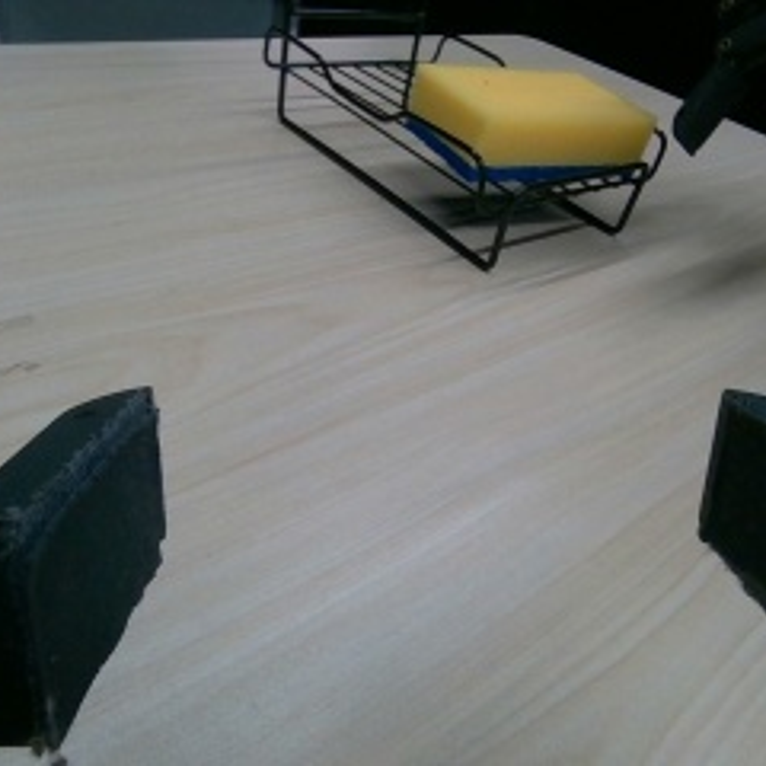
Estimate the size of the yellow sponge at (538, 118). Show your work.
Physical size ≈ 12.8 cm
Endpoints: (409, 110), (651, 125)
Apparent size = √((651 − 409)² + (125 − 110)²) = 242 px
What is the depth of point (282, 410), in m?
0.24
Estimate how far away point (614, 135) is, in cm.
35.9
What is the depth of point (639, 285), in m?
0.36
